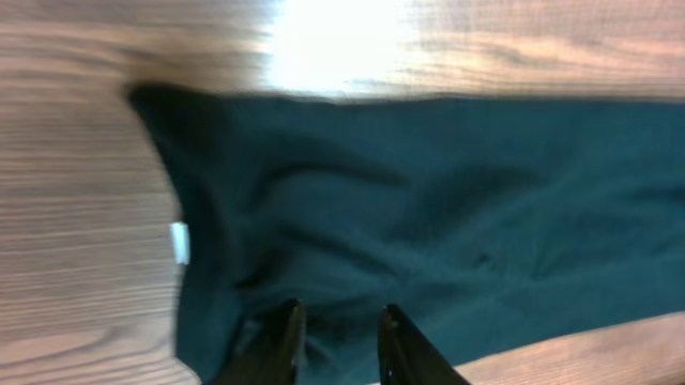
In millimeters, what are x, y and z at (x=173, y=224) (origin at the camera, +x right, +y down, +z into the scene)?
(-93, 17, 190)

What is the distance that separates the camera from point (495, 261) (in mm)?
255

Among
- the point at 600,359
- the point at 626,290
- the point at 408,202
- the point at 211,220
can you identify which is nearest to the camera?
the point at 211,220

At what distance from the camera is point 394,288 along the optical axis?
0.245m

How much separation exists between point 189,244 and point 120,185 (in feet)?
0.154

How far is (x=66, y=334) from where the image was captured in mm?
198

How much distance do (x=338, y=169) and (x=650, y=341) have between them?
390 mm

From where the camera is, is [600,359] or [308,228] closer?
[308,228]

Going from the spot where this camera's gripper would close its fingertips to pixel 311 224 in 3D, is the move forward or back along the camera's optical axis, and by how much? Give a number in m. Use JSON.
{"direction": "forward", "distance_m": 0.113}

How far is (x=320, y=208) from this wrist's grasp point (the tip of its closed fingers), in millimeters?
115

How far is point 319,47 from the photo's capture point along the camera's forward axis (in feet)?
0.573

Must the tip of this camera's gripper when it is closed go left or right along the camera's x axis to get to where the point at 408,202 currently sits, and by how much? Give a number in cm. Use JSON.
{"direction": "right", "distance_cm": 4.2}

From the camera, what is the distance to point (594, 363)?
1.131 feet

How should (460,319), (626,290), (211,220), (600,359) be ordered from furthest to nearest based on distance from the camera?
(600,359)
(626,290)
(460,319)
(211,220)

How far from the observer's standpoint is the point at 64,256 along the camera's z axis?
0.182 meters

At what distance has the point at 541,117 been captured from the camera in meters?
0.221

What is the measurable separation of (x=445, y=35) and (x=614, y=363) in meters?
0.381

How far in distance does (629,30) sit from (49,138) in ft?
1.081

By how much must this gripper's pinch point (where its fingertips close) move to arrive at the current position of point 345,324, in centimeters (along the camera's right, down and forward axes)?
(0.1, 5.9, 15.1)

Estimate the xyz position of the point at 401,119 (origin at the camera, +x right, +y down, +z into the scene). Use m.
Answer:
(0.033, -0.043, 0.199)

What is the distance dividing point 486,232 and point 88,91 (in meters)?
0.244

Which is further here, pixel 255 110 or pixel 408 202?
pixel 408 202

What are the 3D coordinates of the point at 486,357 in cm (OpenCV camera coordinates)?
(12.3, 14.3, 30.0)

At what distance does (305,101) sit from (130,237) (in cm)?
12.0

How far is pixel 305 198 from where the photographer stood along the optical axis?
20.2 cm

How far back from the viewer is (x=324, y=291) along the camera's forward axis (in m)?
0.231

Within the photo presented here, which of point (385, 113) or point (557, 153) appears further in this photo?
point (557, 153)
